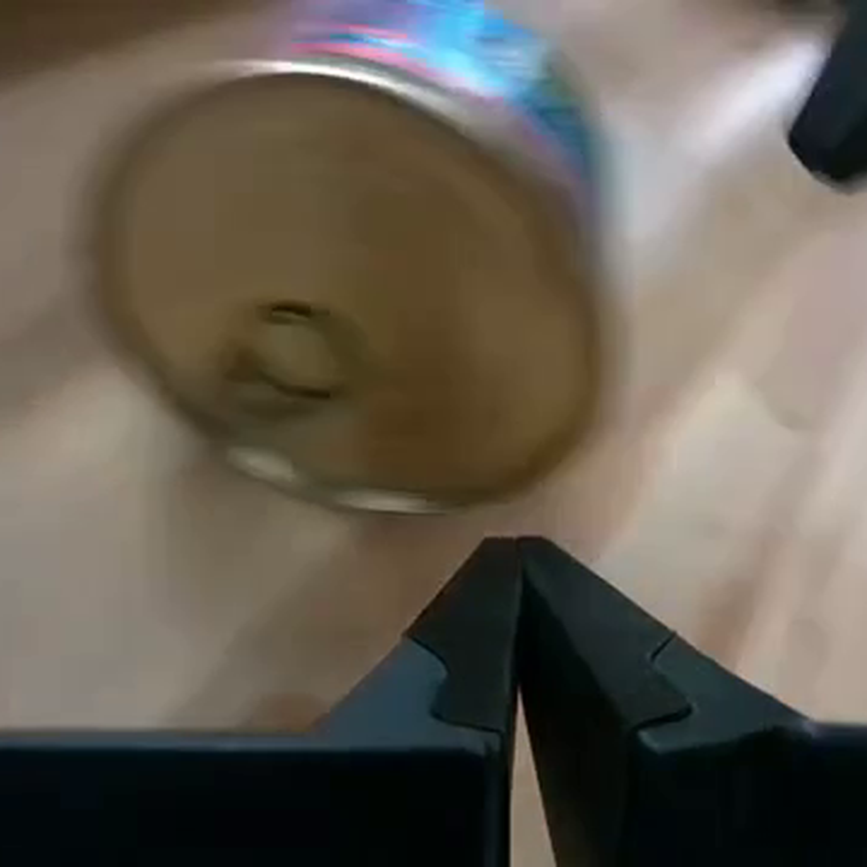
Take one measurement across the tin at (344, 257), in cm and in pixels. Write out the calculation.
Physical span ≈ 7.5 cm
Endpoints: (95, 268), (598, 246)
Apparent span = √((598 - 95)² + (268 - 246)²) = 503 px
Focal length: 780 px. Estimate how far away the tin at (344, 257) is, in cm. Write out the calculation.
Depth = focal length × physical span / apparent span = 780 × 7.5 / 503 = 11.6 cm
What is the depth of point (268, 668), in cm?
13.9
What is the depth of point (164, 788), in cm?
3.5
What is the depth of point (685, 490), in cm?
20.6
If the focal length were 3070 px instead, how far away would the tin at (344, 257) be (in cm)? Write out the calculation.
Depth = focal length × physical span / apparent span = 3070 × 7.5 / 503 = 45.8 cm
